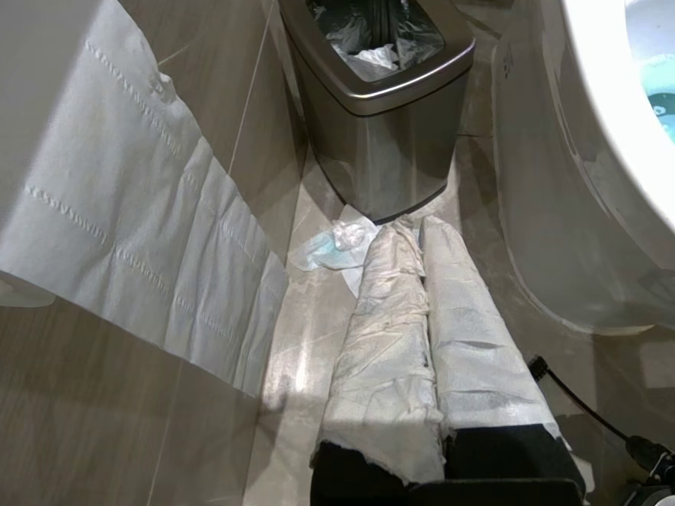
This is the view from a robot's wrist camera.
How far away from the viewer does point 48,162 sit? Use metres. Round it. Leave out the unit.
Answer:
0.18
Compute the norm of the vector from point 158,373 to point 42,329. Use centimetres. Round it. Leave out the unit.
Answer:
15
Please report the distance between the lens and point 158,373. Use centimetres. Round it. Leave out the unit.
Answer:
43
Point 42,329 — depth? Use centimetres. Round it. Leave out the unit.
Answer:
30
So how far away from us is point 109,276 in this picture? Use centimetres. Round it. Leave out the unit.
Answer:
22
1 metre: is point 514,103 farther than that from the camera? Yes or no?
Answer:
No
